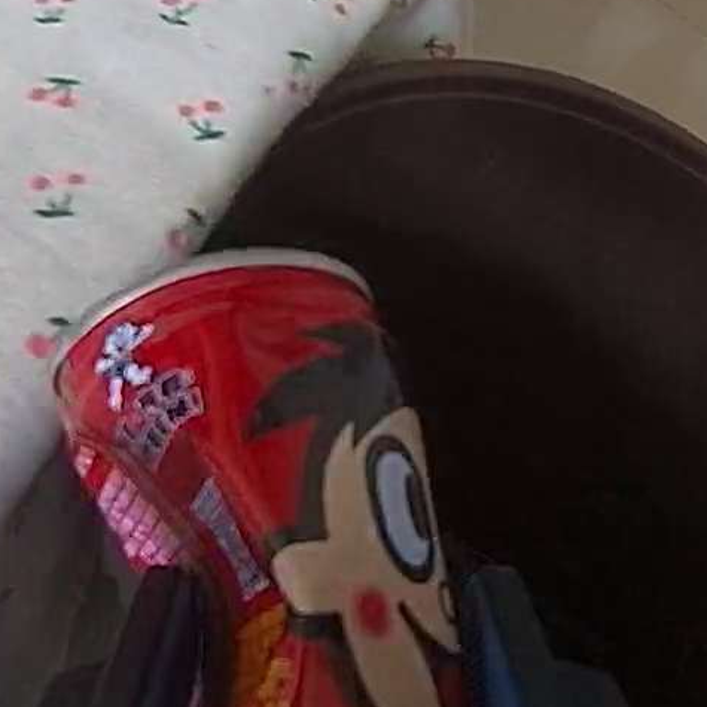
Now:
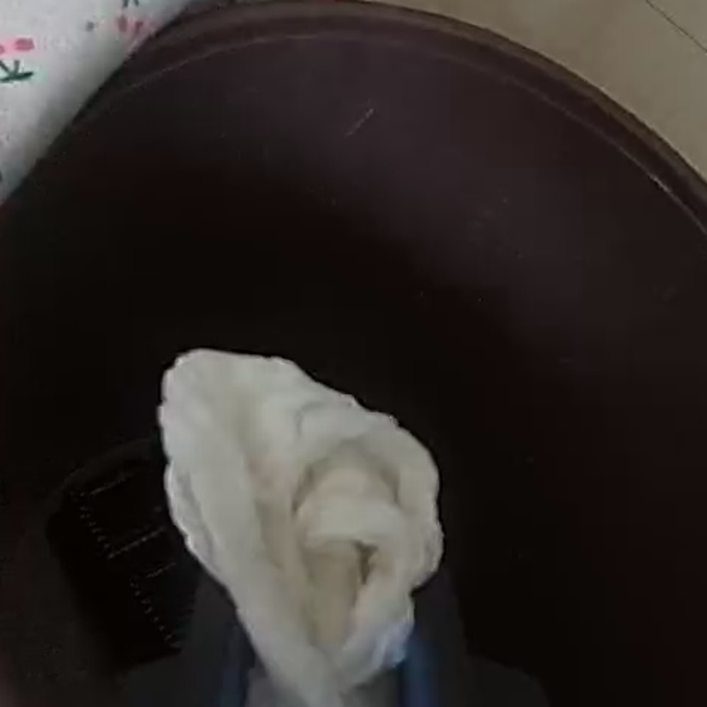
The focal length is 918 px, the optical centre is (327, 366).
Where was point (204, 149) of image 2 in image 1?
[347, 200]
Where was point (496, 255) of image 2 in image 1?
[606, 292]
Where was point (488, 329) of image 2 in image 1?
[598, 362]
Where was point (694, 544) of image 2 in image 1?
out of view
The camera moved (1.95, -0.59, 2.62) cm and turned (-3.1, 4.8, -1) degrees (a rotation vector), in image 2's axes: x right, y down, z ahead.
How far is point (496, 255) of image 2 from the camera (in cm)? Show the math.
In image 1: (606, 292)
Lens distortion: too large to triangulate
Depth by eye ≈ 32.8 cm
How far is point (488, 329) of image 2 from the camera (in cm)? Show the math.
In image 1: (598, 362)
Lens distortion: too large to triangulate
Depth by eye ≈ 35.3 cm
